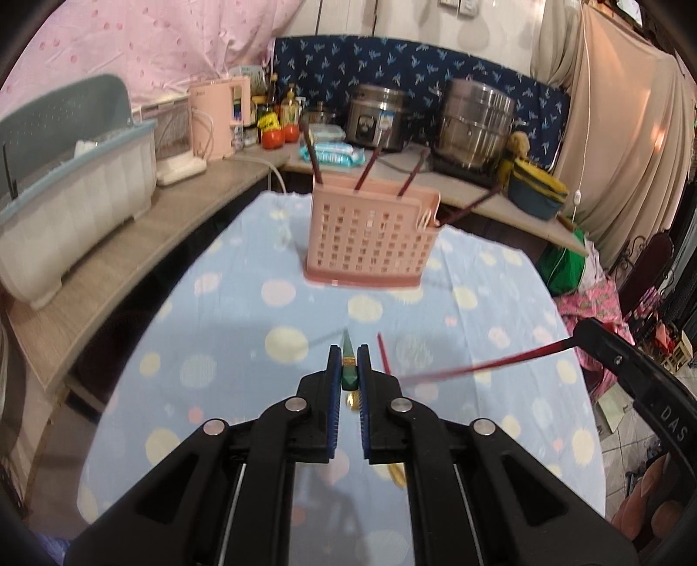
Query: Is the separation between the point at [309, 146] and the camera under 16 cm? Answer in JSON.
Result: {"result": false}
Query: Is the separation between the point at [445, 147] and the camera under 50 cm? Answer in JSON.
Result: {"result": false}
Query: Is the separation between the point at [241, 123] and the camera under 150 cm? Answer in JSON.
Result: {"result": true}
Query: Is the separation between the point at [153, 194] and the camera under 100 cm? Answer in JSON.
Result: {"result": true}
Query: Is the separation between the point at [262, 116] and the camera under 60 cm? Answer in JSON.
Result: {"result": false}
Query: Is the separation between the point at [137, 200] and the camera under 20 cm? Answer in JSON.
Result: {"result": false}
